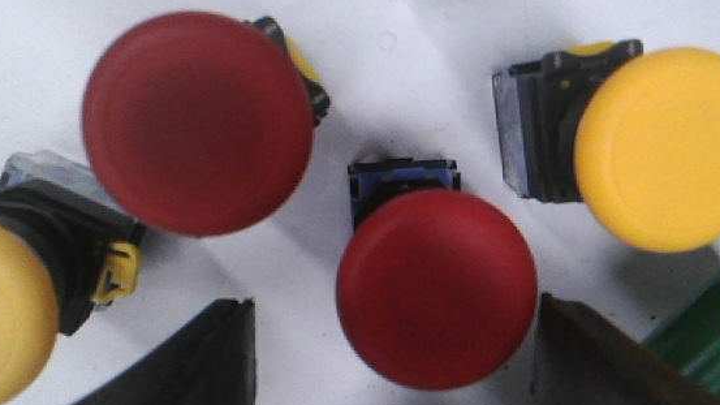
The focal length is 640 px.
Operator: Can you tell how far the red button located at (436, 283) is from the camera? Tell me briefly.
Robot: Roughly 11.8 centimetres.
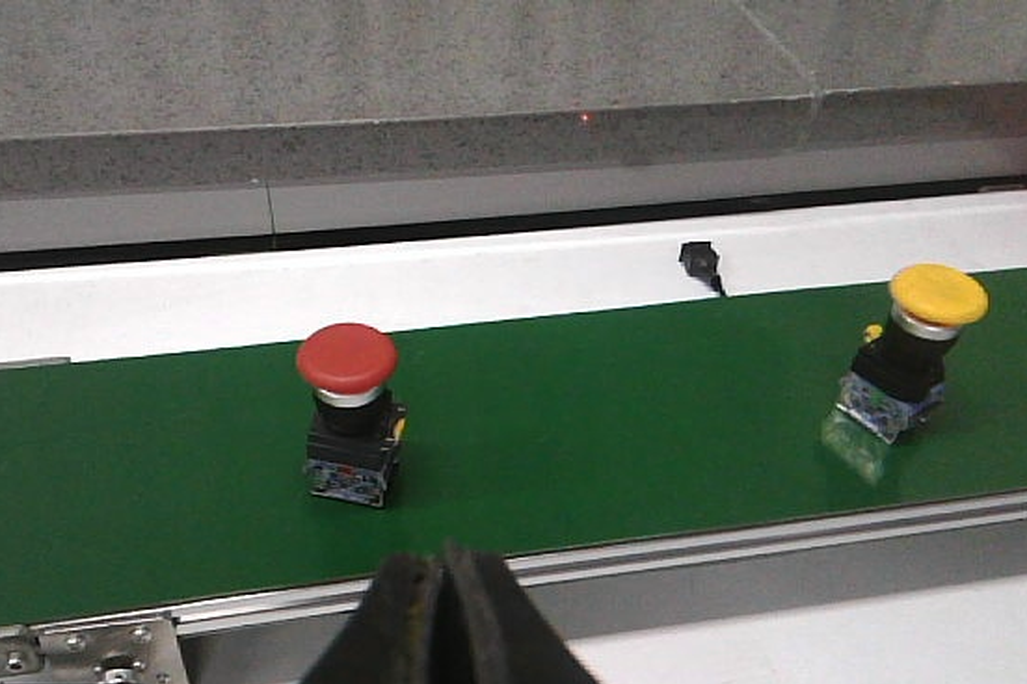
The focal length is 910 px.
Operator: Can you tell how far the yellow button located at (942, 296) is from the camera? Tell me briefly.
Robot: Roughly 37.8 centimetres.
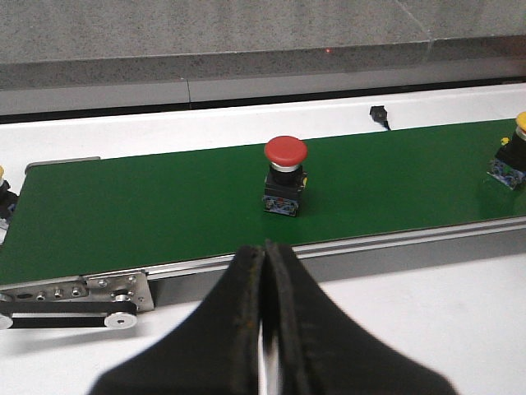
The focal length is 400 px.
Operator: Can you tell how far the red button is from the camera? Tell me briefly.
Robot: Roughly 34.8 centimetres.
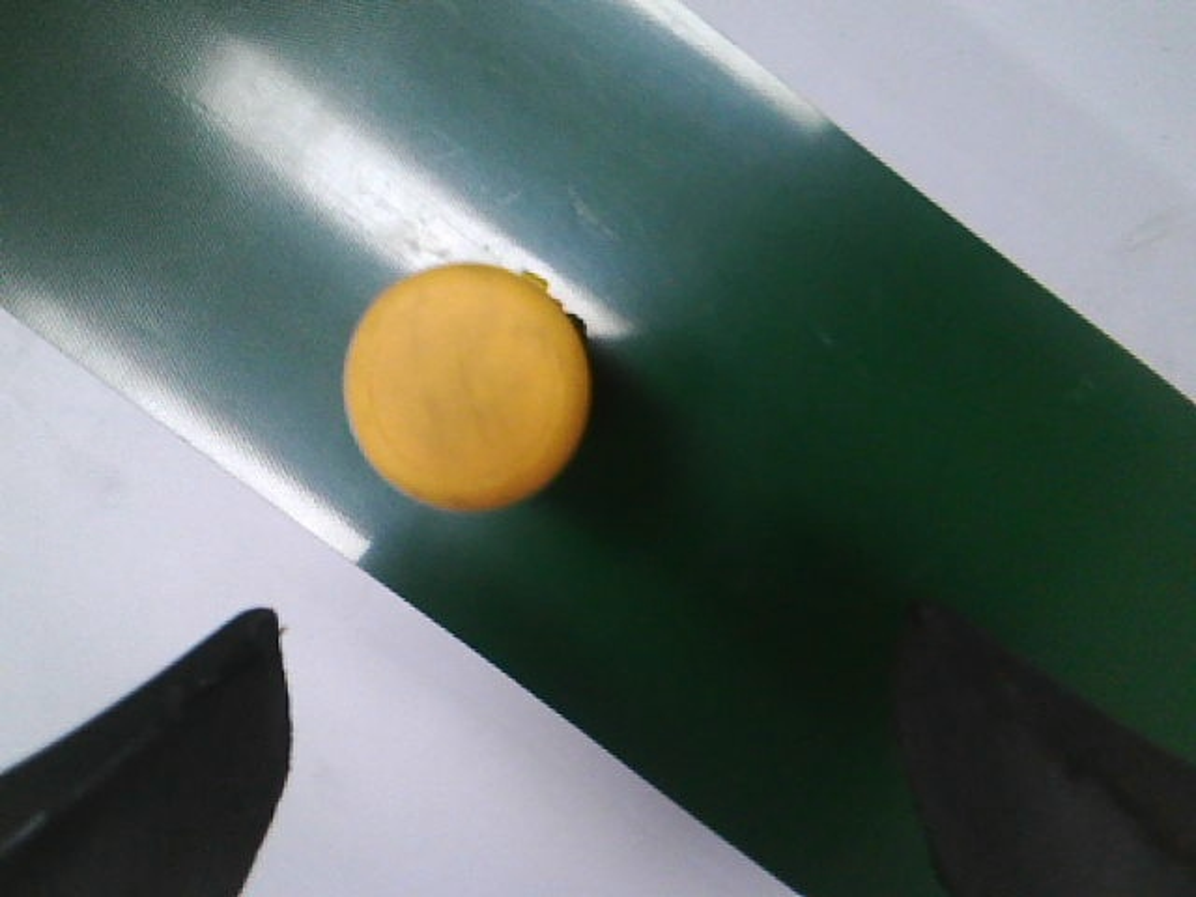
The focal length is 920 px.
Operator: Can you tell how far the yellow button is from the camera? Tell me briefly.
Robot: Roughly 13.3 centimetres.
